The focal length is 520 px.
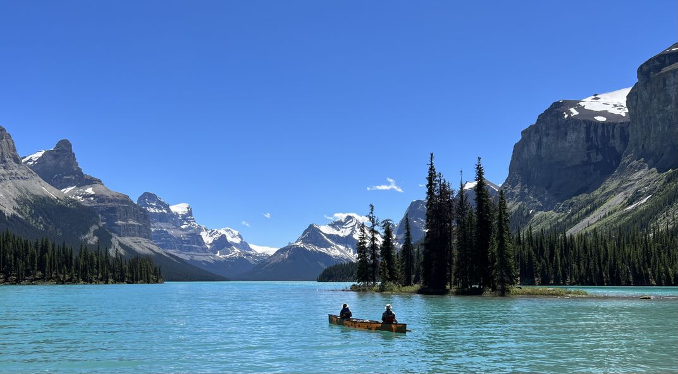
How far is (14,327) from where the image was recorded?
46.8m

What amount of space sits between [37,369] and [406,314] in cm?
3875

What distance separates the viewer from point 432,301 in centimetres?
7806

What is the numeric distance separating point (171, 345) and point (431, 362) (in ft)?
60.6

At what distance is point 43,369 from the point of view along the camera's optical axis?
27297 mm

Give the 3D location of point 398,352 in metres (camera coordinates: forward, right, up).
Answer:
(33.16, 3.74, -10.51)

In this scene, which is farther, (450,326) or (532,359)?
(450,326)

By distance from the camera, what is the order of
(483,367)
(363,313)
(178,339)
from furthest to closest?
(363,313) > (178,339) > (483,367)

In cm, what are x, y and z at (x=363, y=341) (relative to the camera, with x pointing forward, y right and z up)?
(3878, 180, -1145)

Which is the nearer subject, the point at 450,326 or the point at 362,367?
the point at 362,367

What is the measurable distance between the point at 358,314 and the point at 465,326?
59.2 feet

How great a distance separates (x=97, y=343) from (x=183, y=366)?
12369mm

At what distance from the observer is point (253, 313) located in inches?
2611

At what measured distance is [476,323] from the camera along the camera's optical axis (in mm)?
47938

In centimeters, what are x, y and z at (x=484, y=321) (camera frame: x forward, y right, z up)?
(4941, 1376, -1274)

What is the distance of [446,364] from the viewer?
28.4 metres

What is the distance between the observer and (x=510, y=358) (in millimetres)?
29938

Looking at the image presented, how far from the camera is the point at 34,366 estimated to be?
28344mm

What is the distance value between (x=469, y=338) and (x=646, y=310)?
34.4 meters

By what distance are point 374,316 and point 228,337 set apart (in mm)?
21145

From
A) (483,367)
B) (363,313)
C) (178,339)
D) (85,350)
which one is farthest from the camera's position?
(363,313)

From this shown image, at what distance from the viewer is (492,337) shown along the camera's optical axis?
39.1 m

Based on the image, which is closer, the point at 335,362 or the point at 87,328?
the point at 335,362
